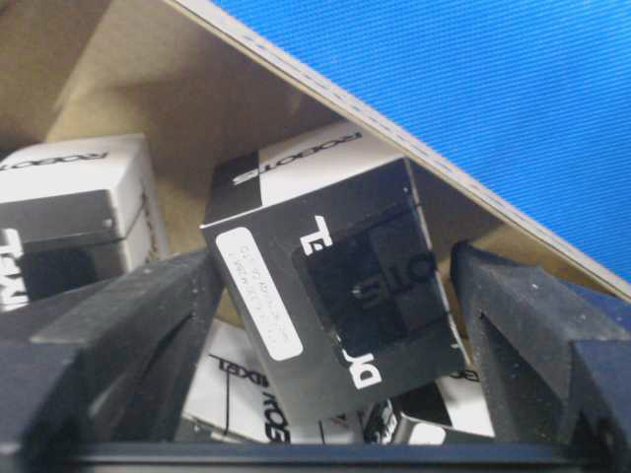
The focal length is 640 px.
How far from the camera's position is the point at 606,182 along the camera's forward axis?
7.87 inches

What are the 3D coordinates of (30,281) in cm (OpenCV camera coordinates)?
(-6.2, 0.8, 14.0)

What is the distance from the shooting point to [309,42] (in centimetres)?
17.4

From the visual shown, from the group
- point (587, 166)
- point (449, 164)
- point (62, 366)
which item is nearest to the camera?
point (62, 366)

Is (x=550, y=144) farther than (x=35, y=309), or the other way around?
(x=550, y=144)

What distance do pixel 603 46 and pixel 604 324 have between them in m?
0.118

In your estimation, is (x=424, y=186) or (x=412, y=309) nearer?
(x=412, y=309)

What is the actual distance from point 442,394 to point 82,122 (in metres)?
0.124

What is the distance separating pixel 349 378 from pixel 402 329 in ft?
0.060

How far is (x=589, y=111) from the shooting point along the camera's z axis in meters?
0.190

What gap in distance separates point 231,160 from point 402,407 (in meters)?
0.084

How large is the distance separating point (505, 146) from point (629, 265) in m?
0.064

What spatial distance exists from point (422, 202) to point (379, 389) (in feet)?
0.206

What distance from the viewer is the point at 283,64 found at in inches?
5.23

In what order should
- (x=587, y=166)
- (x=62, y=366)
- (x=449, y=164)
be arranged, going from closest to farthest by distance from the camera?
(x=62, y=366)
(x=449, y=164)
(x=587, y=166)

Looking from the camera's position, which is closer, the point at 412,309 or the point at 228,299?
the point at 412,309

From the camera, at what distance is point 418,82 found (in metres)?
0.181

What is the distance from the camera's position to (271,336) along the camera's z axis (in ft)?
0.502

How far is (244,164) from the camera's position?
17.6 cm

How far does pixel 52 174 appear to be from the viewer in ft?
0.483

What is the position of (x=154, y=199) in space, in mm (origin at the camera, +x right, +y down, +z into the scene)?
(-44, -13, 180)

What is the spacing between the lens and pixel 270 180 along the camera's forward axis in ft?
0.507

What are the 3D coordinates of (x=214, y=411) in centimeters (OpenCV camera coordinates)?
(-2.5, 4.3, 16.6)
